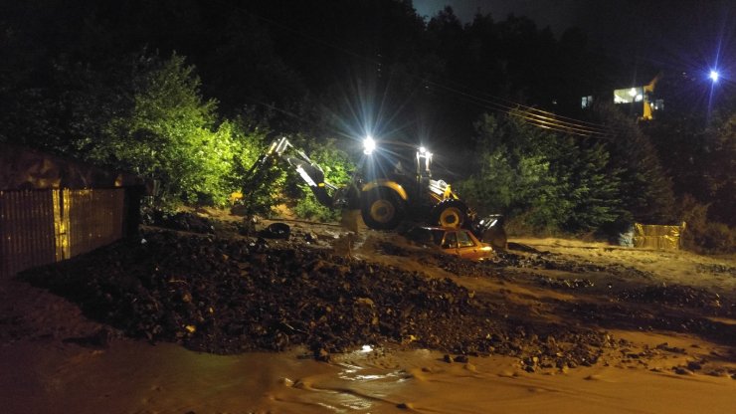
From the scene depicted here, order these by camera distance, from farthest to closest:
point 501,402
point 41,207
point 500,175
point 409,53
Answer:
point 409,53
point 500,175
point 41,207
point 501,402

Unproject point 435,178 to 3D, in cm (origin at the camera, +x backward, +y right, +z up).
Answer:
(-3048, 356, 150)

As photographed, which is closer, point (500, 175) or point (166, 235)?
point (166, 235)

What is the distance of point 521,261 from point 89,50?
18654mm

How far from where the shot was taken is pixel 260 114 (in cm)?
2750

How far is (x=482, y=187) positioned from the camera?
28.6 metres

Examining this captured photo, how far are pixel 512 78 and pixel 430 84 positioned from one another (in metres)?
9.80

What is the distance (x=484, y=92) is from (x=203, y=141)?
23.6 meters

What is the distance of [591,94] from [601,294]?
3640 centimetres

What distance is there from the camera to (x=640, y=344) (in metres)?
9.37

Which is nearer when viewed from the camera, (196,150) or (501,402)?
(501,402)

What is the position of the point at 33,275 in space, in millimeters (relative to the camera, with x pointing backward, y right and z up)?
(-8727, -5083, -1035)

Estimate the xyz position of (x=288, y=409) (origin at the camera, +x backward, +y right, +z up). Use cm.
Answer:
(-576, -79, -203)

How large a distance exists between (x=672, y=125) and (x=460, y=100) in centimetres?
1412

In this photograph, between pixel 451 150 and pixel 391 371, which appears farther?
pixel 451 150

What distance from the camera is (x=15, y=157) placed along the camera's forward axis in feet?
28.8

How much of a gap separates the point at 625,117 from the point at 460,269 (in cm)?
2364

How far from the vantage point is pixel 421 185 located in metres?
18.9

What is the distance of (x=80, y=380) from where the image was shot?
6051 millimetres

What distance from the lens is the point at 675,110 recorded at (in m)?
39.6

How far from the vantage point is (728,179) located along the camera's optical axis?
3531 cm

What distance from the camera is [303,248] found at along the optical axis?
14.6m

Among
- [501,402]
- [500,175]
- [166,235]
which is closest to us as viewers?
[501,402]
